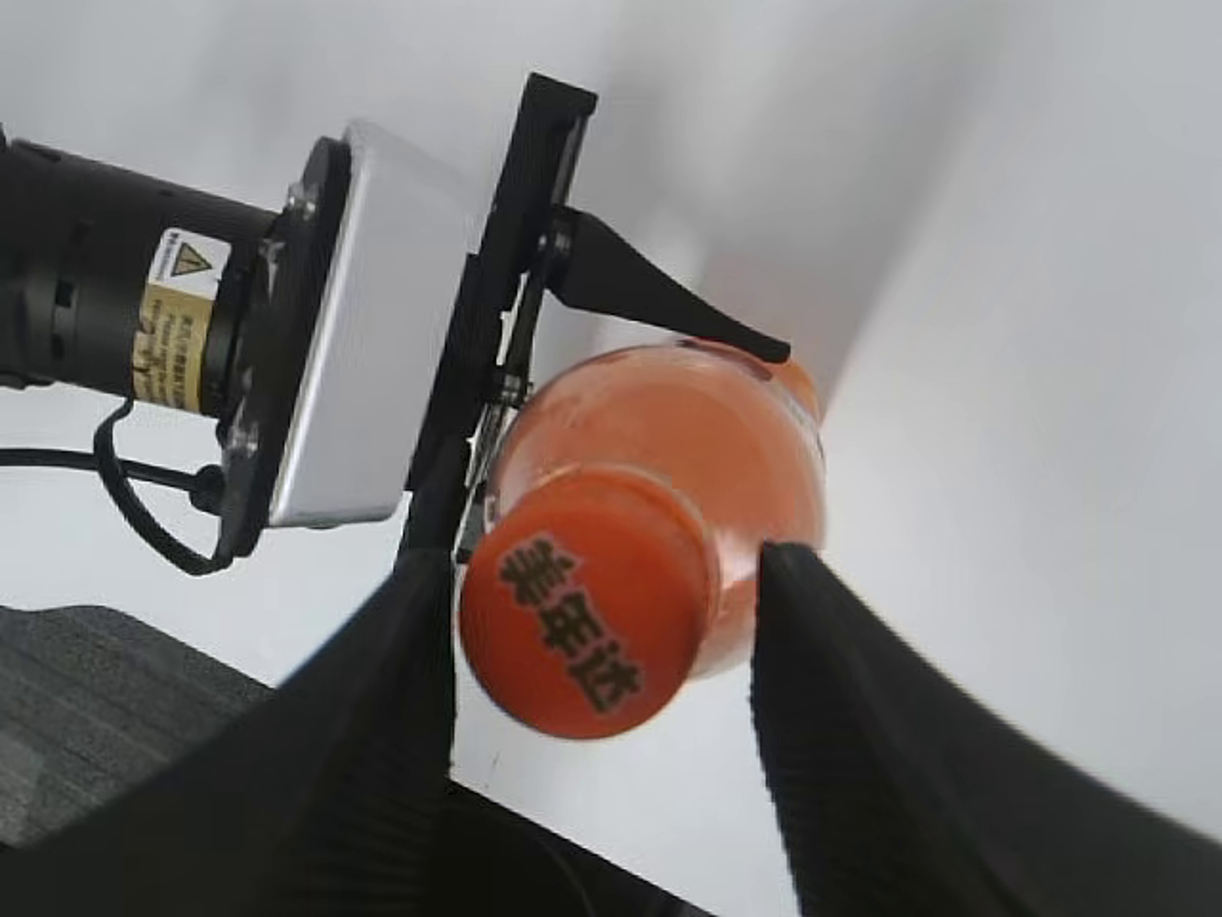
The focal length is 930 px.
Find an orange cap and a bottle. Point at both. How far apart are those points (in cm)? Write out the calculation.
Orange cap: pixel (587, 591), depth ≈ 10.9 cm
Bottle: pixel (642, 478), depth ≈ 11.8 cm
Gap in the image plane ≈ 1.4 cm
Depth gap = 11.8 - 10.9 = 0.9 cm
Distance = √(gap in the image plane² + depth gap²) = √(1.4² + 0.9²) = 1.7 cm
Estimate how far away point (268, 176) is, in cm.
37.0
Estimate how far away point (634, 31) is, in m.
0.329
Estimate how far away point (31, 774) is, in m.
1.270
